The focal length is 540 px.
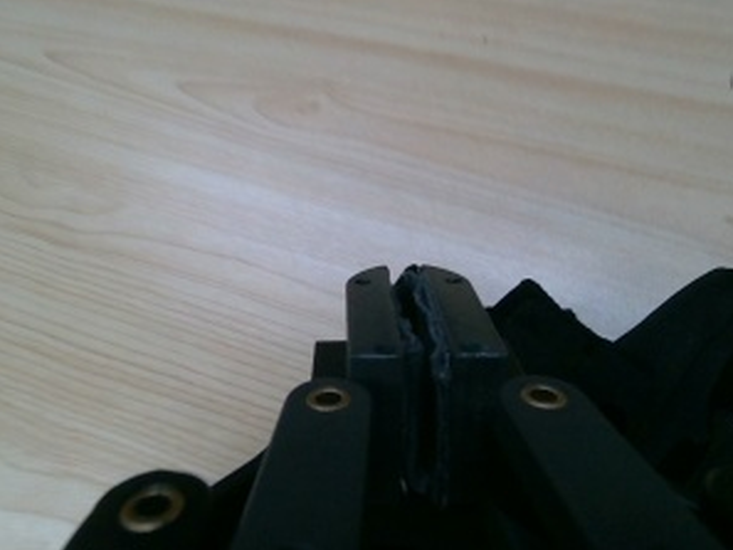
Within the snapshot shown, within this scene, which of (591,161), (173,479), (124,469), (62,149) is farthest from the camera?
(62,149)

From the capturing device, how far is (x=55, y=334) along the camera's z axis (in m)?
0.194

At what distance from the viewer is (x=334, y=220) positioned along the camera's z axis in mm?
197

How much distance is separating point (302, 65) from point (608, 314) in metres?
0.156

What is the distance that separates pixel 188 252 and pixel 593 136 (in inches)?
6.12

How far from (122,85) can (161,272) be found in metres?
0.098

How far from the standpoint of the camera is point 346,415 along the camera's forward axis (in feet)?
0.219

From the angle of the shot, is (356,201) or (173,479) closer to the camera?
(173,479)

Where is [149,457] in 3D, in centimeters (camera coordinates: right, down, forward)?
(-7.0, 5.9, 17.3)

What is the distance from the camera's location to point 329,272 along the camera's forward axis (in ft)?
0.621

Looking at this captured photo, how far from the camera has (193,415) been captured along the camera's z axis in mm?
176

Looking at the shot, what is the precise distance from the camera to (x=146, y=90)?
0.234m

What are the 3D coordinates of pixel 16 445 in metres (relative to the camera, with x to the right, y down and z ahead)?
(-0.119, 0.058, 0.180)

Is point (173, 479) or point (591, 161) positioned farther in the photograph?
point (591, 161)

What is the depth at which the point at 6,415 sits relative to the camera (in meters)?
0.184

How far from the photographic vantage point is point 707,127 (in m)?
0.192

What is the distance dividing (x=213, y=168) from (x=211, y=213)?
2.0cm

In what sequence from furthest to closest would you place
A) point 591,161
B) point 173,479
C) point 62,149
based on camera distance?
point 62,149
point 591,161
point 173,479

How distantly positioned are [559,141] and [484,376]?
0.148 metres

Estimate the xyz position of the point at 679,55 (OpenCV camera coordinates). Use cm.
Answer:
(12.0, -8.4, 20.5)

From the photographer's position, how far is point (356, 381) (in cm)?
7.6

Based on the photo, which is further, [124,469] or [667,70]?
[667,70]

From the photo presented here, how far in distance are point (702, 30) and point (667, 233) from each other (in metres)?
0.090
